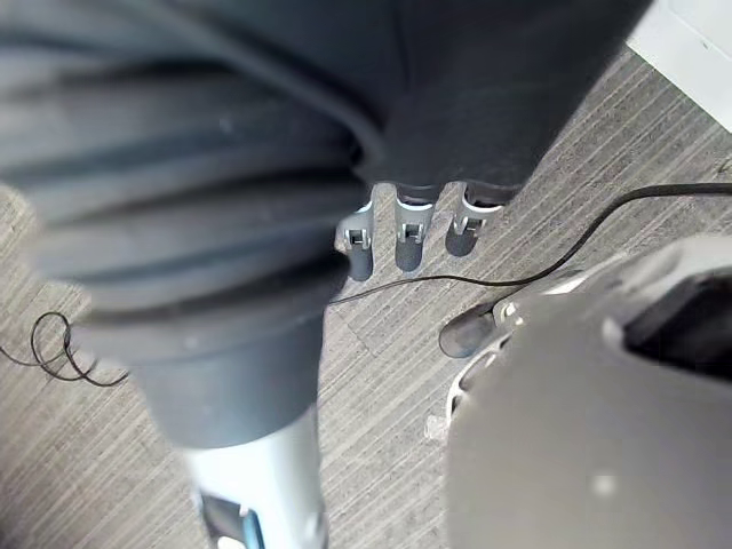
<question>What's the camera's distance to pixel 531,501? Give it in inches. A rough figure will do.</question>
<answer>Approximately 4 in.</answer>
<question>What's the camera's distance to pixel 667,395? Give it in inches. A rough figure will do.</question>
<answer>Approximately 3 in.</answer>
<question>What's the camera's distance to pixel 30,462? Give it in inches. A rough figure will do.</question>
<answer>Approximately 36 in.</answer>
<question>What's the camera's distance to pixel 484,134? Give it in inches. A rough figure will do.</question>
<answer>Approximately 3 in.</answer>
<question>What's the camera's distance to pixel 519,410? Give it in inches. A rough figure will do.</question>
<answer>Approximately 5 in.</answer>
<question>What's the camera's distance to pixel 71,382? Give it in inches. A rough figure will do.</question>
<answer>Approximately 33 in.</answer>
